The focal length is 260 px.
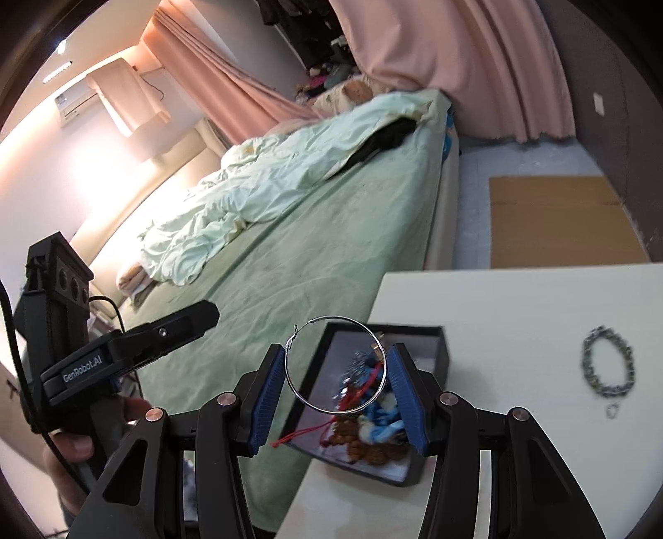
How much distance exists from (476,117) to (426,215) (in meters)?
1.141

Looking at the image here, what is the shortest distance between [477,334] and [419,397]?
160 millimetres

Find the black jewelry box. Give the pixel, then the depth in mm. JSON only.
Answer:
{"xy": [399, 471], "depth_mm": 159}

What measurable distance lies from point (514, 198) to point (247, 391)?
1172 mm

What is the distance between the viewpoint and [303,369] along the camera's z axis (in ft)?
0.923

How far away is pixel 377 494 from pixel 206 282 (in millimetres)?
632

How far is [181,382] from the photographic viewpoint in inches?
15.26

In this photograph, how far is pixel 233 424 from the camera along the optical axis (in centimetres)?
6.8

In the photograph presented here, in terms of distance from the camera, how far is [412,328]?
0.183m

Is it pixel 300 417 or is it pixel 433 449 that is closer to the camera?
pixel 433 449

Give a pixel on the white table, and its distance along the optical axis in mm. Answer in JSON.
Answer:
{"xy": [538, 299], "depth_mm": 187}

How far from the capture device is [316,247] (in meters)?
0.443

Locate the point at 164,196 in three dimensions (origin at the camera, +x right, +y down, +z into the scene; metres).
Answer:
(-1.380, -0.720, 1.635)

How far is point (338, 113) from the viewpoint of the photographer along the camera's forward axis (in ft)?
4.856

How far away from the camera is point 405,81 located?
1.010 metres

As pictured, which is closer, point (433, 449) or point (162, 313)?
point (433, 449)

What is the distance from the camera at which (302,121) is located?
1421 millimetres

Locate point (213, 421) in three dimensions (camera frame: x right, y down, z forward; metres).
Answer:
(-0.037, 0.042, 0.064)

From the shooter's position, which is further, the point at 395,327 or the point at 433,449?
the point at 395,327

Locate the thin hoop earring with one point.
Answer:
(335,365)
